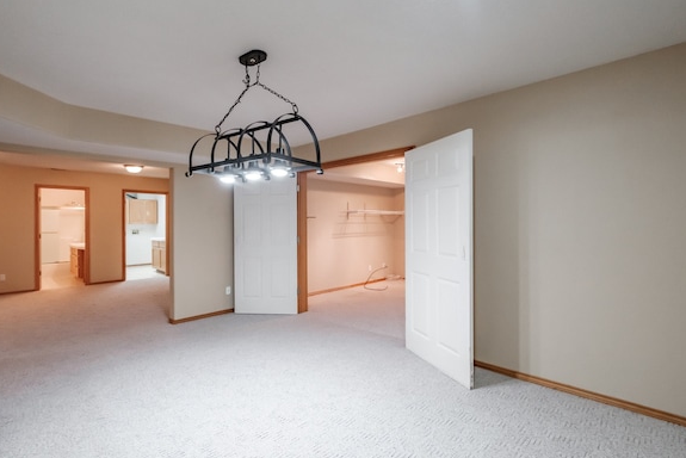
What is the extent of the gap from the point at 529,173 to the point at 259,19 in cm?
244

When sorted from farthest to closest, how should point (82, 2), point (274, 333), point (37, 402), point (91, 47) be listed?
point (274, 333) → point (37, 402) → point (91, 47) → point (82, 2)

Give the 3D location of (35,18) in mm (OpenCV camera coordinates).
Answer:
(-1717, -1174, 1802)

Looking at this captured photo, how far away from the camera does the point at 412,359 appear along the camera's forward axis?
3.45 m

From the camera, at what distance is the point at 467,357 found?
2.85 m

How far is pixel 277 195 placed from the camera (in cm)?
508

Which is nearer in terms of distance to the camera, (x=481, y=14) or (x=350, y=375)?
(x=481, y=14)

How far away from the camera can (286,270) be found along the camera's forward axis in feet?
16.7

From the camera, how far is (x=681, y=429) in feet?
7.66

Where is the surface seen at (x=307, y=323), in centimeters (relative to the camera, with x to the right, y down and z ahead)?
(-49, 128, 461)

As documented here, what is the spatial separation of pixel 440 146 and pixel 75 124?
3521mm

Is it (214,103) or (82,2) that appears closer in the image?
(82,2)

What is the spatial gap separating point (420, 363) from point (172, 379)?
228 centimetres

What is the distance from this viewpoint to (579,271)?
2.77 m

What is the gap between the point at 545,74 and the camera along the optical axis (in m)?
2.76

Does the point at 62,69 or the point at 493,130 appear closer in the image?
the point at 62,69

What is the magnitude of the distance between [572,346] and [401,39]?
8.73 ft

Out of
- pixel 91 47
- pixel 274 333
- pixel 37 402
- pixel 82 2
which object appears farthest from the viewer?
pixel 274 333

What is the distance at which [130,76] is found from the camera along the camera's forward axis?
2585 millimetres

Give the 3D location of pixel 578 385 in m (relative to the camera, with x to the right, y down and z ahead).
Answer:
(1.84, 1.23, 2.78)

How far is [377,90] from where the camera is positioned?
9.83 ft

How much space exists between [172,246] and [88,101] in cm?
201

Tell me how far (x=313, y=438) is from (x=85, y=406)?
177 centimetres
